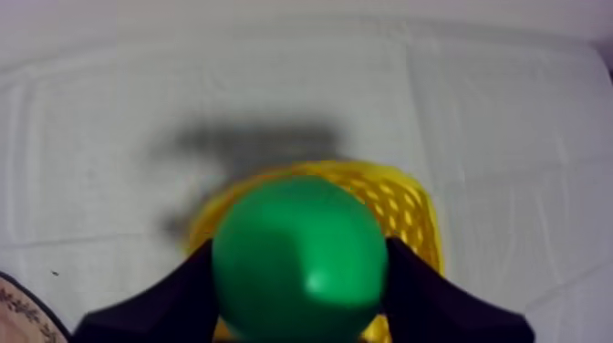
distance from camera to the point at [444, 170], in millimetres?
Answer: 380mm
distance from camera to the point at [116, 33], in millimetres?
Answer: 326mm
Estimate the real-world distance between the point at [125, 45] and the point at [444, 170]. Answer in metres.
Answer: 0.382m
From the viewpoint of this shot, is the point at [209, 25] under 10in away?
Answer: no
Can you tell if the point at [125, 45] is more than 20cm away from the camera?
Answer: yes
